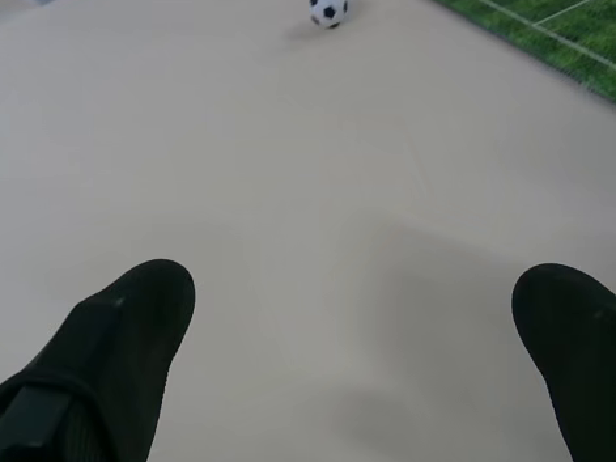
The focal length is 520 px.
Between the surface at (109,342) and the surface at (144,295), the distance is 16 mm.
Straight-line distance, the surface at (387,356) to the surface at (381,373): 6 mm.
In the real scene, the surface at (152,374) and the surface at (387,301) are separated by 92 mm, point to point.
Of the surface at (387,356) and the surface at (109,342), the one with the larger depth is the surface at (387,356).
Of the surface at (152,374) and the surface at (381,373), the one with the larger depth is the surface at (381,373).
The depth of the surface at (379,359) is 145 mm.
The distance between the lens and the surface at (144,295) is 85 mm.
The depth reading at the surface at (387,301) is 159 mm.
